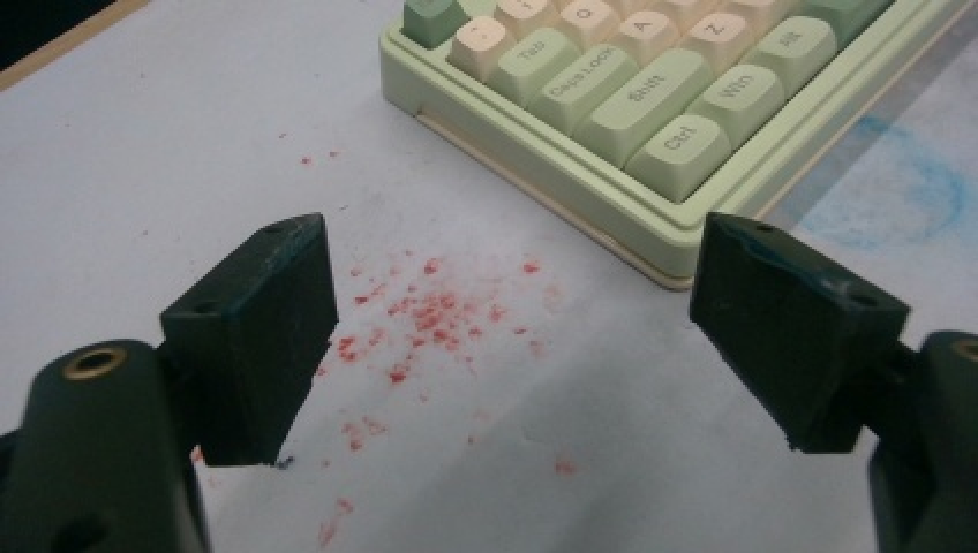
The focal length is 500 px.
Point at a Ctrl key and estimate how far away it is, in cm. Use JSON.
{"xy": [688, 150], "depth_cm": 12.5}
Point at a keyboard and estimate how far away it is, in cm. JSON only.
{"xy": [653, 109], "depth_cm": 13.3}
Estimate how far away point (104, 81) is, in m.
0.278
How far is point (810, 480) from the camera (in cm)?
10.8
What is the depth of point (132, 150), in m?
0.235
